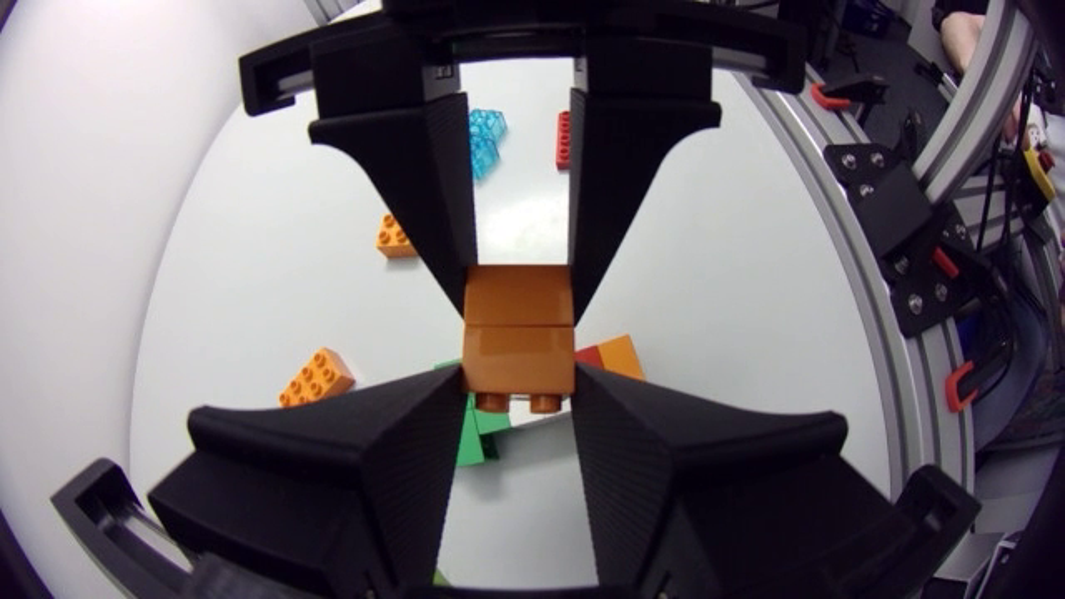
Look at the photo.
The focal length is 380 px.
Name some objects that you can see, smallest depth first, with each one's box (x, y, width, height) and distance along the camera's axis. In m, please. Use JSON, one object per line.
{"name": "green toy brick", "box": [456, 411, 30, 57], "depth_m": 0.191}
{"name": "green toy brick", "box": [473, 409, 38, 27], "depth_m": 0.196}
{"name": "blue translucent toy", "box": [469, 135, 30, 46], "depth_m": 0.309}
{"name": "blue translucent toy", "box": [469, 108, 39, 37], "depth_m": 0.320}

